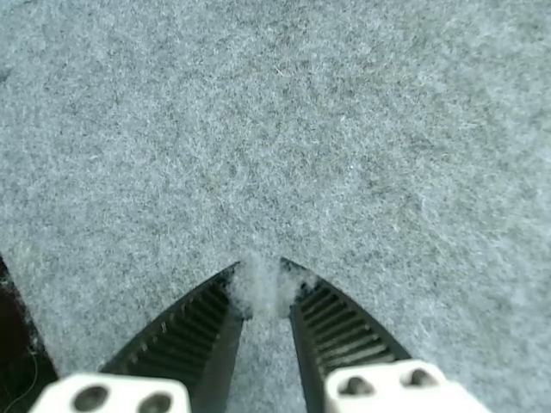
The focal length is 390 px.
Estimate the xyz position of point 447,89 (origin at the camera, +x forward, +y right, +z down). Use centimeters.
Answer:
(13.7, 6.0, -4.1)

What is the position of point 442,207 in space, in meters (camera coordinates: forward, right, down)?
(0.131, 0.056, 0.001)

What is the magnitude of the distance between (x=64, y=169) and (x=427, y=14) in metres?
0.160

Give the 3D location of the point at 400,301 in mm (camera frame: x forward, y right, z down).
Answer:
(129, 42, 32)

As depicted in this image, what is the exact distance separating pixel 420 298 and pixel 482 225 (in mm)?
31

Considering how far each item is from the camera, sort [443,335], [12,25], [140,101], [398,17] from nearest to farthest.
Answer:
[443,335], [398,17], [140,101], [12,25]

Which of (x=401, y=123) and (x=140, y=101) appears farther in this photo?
(x=140, y=101)

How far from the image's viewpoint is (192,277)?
148 millimetres

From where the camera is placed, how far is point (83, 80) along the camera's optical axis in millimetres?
175

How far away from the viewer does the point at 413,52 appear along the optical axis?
0.467 feet

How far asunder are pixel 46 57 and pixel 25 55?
1.3 centimetres

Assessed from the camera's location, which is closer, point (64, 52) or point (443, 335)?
point (443, 335)

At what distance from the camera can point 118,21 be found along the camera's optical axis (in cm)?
17.7

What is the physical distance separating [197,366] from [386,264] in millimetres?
73

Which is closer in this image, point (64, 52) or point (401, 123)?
point (401, 123)

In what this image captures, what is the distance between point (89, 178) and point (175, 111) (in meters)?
0.047

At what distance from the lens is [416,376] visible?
0.077m

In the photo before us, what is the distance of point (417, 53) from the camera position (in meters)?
0.142

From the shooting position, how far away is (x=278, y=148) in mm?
148

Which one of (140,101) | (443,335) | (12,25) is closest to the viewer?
(443,335)

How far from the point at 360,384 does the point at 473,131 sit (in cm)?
9.8

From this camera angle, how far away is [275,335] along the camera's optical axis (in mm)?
137

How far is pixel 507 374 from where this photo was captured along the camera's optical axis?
119mm
